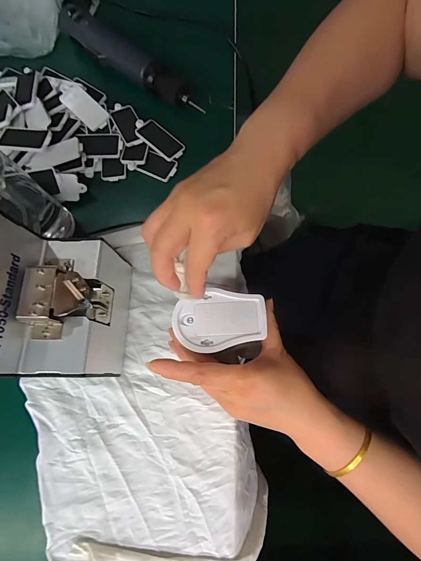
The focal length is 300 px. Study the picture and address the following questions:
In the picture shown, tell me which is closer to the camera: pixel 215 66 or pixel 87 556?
pixel 87 556

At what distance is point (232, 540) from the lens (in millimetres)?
276

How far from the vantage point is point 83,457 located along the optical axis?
315 millimetres

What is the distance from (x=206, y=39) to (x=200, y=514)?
0.596 m

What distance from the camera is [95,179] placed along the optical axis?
1.357 feet

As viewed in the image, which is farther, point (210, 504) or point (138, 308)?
point (138, 308)

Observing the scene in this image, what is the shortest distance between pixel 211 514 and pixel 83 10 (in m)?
0.652

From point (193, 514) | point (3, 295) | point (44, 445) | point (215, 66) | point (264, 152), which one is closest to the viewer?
point (264, 152)

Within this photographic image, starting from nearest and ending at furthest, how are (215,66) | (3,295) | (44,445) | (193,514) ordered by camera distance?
(3,295) < (193,514) < (44,445) < (215,66)

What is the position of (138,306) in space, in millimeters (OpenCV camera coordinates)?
(-80, 31, 356)

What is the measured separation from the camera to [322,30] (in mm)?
260

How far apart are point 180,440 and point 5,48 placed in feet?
1.794

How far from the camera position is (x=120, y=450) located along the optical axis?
31.3 centimetres

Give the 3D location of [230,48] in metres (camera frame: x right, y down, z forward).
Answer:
(0.032, -0.332, 0.444)

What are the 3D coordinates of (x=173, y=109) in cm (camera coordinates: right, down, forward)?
(-4.6, -22.6, 41.7)

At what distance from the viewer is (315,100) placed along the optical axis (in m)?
0.241

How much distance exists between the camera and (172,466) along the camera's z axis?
0.989ft

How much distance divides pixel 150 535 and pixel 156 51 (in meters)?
0.591

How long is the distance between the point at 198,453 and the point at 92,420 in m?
0.116

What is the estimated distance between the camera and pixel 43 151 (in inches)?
15.41

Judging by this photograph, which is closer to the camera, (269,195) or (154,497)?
(269,195)

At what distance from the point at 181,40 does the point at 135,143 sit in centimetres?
18.7

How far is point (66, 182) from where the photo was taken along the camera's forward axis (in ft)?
1.278
